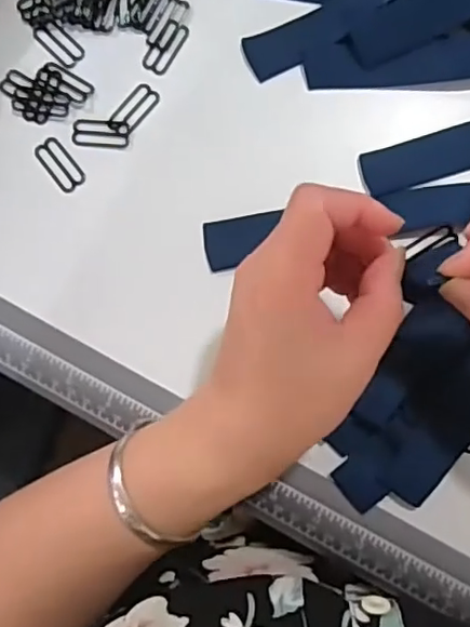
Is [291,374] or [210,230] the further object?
[210,230]

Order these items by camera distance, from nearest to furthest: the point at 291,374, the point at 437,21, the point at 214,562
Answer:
the point at 291,374 → the point at 437,21 → the point at 214,562

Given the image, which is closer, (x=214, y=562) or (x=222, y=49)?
(x=222, y=49)

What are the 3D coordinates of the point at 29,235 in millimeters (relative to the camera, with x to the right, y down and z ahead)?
(-114, -45, 354)

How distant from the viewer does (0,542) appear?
30.5 cm

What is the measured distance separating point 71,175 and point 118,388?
121 mm

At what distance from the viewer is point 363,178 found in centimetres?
34.0

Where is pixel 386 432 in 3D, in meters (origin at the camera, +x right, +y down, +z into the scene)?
(0.078, 0.060, 0.327)

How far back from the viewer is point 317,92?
34.5 centimetres

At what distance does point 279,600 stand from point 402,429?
0.102 metres

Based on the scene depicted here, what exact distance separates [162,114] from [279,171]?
7.5 centimetres

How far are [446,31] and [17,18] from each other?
24.7cm

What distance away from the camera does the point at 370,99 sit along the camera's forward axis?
1.124 ft

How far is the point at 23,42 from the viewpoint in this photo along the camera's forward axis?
360 mm

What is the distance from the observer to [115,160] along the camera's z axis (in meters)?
0.354

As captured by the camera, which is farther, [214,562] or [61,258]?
[214,562]

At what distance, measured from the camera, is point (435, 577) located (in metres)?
0.334

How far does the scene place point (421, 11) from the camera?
0.328m

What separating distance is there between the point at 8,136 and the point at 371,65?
210 mm

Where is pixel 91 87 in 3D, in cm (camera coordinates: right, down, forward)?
(-8.3, -13.1, 35.7)

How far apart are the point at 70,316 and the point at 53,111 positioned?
118 millimetres

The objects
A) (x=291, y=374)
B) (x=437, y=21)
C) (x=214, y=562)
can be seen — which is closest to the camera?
(x=291, y=374)

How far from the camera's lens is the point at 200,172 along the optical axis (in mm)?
350
